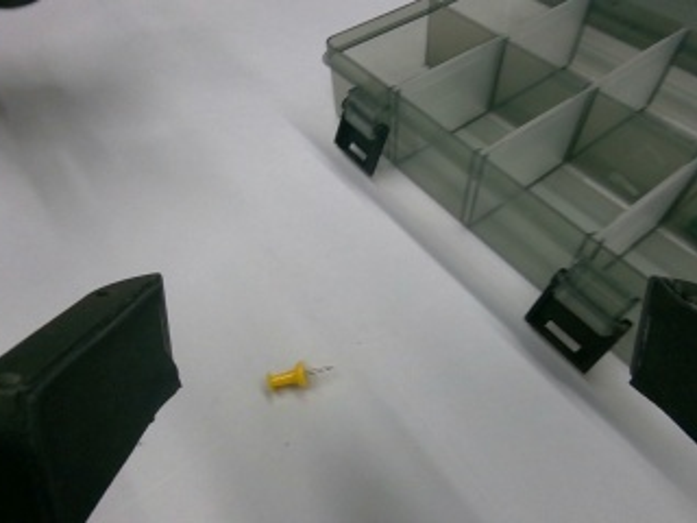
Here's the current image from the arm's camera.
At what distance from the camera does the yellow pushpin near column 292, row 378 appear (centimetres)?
16.1 centimetres
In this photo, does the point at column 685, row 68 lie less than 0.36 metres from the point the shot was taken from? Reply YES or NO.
YES
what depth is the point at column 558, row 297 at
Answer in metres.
0.154 metres
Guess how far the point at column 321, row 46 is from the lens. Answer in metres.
0.288 metres
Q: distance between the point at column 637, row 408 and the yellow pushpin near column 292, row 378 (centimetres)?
11.4 centimetres
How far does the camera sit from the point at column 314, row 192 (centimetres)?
21.7 centimetres
